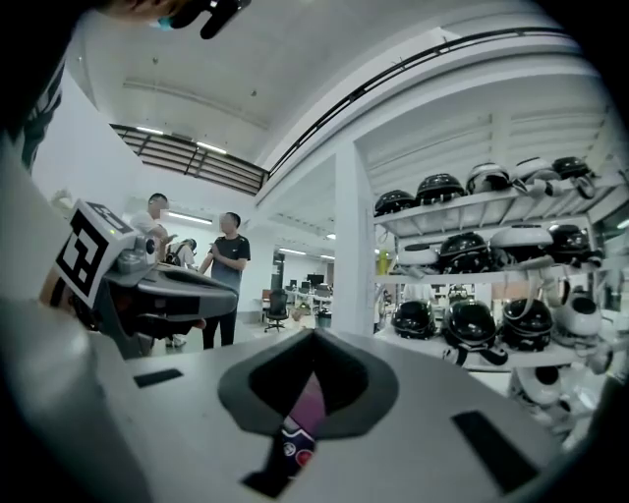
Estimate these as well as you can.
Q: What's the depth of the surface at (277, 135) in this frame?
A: 12.1 feet or so.
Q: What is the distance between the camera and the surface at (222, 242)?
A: Maybe 4.9 feet.
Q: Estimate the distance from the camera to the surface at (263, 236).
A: About 14.2 feet.
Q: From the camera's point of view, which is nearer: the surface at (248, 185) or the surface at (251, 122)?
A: The surface at (248, 185) is closer to the camera.
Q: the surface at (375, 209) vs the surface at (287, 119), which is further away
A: That's the surface at (287, 119).
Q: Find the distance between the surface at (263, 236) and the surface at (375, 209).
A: roughly 12.7 feet
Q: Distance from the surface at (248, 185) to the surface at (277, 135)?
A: Around 7.1 feet.
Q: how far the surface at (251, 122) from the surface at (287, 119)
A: Roughly 4.6 feet.
